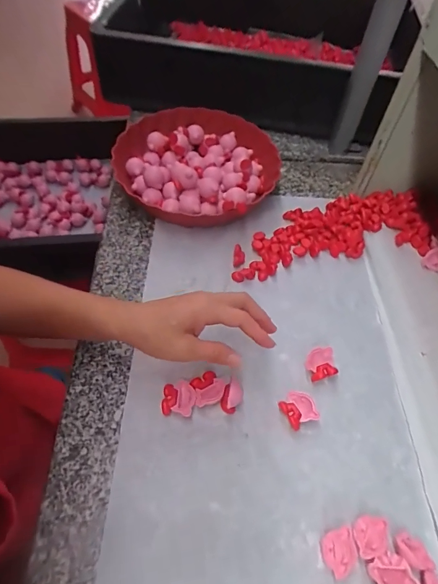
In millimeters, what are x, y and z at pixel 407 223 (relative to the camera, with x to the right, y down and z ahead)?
(268, -98, 528)

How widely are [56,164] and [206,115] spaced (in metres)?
0.498

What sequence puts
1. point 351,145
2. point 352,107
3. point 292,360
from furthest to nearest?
point 351,145
point 352,107
point 292,360

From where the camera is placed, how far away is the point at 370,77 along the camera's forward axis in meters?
0.556

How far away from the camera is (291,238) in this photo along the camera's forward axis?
52.8 centimetres

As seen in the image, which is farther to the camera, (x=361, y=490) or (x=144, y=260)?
(x=144, y=260)

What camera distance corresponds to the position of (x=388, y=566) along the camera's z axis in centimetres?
31.2

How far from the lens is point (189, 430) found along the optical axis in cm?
37.6

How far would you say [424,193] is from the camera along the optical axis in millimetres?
566

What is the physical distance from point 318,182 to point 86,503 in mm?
554

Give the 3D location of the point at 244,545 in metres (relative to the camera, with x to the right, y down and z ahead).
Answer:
(0.022, 0.221, 0.325)

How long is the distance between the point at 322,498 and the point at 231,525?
0.087 metres

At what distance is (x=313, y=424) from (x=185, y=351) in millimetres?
163

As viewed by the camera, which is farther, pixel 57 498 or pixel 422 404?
pixel 422 404

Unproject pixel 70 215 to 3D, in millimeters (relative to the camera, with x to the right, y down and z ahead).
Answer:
(-332, -170, 829)

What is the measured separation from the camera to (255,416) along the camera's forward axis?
0.390m

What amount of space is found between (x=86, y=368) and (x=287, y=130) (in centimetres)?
57.0

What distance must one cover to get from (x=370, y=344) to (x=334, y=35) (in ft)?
2.530

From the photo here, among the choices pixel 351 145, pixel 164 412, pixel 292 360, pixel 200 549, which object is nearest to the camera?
pixel 200 549

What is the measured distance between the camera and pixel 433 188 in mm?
552

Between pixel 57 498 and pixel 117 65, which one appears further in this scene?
pixel 117 65

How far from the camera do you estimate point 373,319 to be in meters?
0.463

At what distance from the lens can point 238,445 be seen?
1.225 feet
